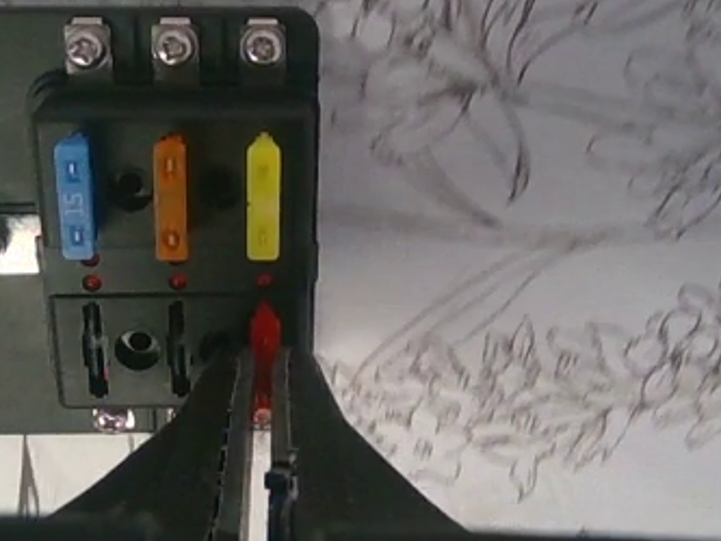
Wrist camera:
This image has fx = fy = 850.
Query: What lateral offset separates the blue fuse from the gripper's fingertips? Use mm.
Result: left 26
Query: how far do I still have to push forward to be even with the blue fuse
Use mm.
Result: 22
